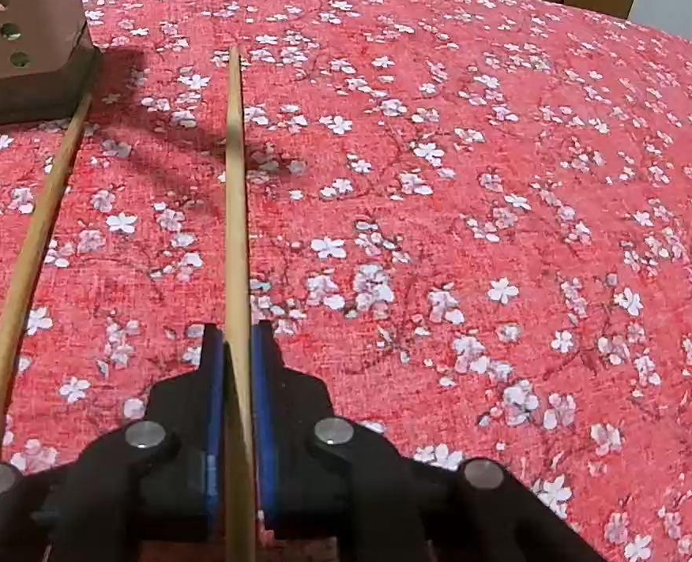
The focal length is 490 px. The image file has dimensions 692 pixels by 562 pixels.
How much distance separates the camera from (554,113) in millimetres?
224

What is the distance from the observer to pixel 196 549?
0.102 metres

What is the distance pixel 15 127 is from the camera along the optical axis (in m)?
0.169

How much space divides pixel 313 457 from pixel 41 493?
0.045 m

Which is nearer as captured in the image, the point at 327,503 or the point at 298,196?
the point at 327,503

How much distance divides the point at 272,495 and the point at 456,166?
0.151m

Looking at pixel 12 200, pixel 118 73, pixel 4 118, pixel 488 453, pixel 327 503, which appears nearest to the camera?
pixel 327 503

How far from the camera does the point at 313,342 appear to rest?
0.138m

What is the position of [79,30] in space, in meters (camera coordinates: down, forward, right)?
(-0.113, 0.173, -0.116)

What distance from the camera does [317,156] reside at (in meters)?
0.180

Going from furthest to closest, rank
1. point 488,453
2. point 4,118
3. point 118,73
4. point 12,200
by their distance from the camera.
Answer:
point 118,73
point 4,118
point 12,200
point 488,453

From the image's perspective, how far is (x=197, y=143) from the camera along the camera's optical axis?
0.578ft

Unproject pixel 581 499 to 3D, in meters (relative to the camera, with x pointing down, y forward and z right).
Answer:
(0.064, 0.121, 0.072)

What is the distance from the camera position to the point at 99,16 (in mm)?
225

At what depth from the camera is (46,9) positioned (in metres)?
0.136

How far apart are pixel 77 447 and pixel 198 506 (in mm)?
65

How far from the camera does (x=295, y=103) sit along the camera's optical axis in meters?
0.197

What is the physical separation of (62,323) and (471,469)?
11.8 centimetres

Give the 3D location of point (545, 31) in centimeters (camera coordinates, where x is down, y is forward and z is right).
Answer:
(-16.2, 28.3, 14.7)

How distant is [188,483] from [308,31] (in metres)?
0.233

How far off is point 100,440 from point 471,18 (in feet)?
1.005

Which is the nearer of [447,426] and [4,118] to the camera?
[447,426]

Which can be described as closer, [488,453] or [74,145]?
[488,453]
